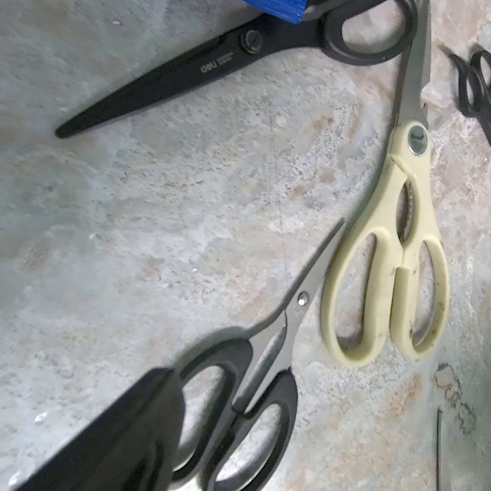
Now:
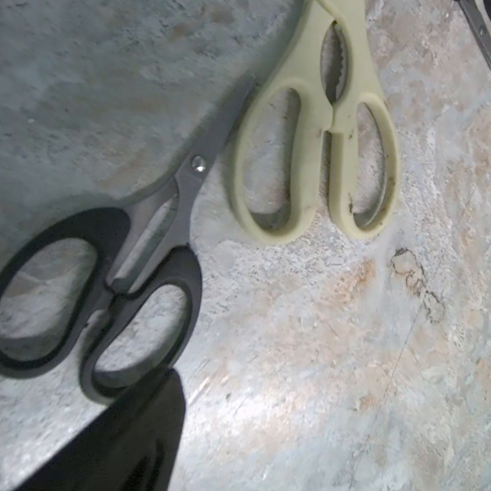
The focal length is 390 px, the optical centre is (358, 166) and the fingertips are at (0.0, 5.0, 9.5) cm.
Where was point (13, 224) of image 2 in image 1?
[172, 354]
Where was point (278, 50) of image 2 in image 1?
[363, 201]
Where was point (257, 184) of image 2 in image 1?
[339, 311]
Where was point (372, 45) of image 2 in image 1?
[432, 193]
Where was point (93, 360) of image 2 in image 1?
[217, 471]
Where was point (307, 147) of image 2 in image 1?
[383, 283]
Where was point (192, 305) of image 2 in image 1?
[288, 421]
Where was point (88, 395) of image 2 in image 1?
out of view
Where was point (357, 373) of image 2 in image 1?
[402, 483]
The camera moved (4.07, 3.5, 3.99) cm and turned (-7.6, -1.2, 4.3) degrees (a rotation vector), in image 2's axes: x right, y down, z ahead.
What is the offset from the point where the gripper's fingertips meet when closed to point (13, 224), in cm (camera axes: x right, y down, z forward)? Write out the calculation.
In image 1: (172, 354)
Lens distortion: small
Corrected for the turn = (172, 354) rotated by (7.6, 1.2, -4.3) degrees = (203, 304)
Parallax in x = 203 - 13 = 190 px
Pixels from centre = 203 - 358 = -155 px
Depth = (focal length * move right - pixels from centre * move ahead) / parallax = (390 * 4.07 - (-155) * 3.99) / 190 = (1587.3 - (-618.45)) / 190 = 2205.75 / 190 = 11.6 cm
Right of the camera = (x - centre x) * depth / focal length = (13 - 358) * 11.6 / 390 = -10.3 cm
Down from the camera = (y - centre y) * depth / focal length = (224 - 166) * 11.6 / 390 = 1.7 cm
From the fingertips = (right, down, depth) - fingertips = (-10.3, 1.7, 11.6) - (0.0, 5.0, 9.5) = (-10.3, -3.3, 2.1) cm
Is that point where the fingertips would close? no
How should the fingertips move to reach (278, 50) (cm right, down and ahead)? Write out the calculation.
In image 1: (363, 201)
Lens distortion: small, but non-square pixels can throw off triangulation
Depth by eye ~ 16.5 cm
Right of the camera ~ -3.4 cm
Down from the camera ~ -4.6 cm
From the fingertips = (right, down, depth) - fingertips = (-3.4, -4.6, 16.5) - (0.0, 5.0, 9.5) = (-3.4, -9.6, 7.0) cm
Is that point where the fingertips would close? no
